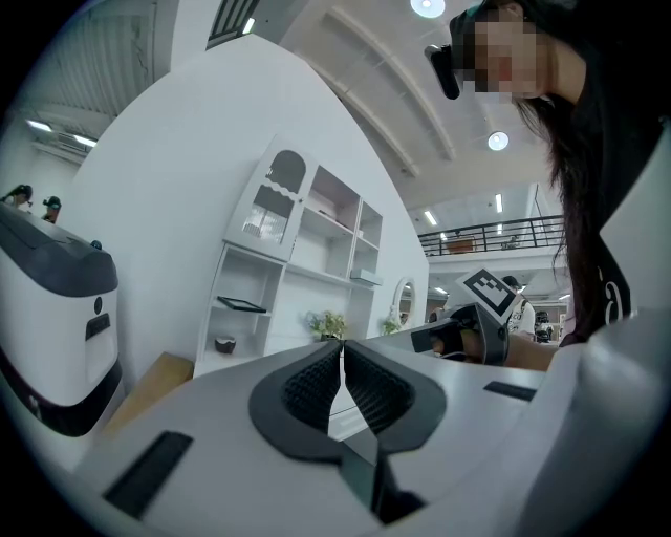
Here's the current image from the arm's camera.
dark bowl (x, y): 225,342
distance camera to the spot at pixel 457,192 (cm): 428.8
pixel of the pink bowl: Not found
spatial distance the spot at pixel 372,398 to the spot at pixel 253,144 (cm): 136.0
